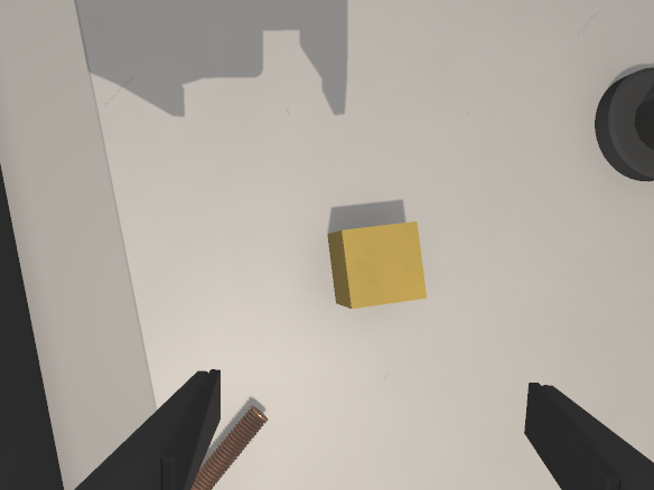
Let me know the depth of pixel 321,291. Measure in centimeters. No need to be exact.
44
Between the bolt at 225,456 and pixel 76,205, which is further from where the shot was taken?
pixel 76,205
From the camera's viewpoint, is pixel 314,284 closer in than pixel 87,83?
yep
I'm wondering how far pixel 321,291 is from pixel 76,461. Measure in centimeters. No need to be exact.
105
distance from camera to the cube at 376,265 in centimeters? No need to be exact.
39
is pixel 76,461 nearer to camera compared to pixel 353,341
nope
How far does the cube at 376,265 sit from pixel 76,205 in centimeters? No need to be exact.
104
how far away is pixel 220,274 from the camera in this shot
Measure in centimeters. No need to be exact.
43
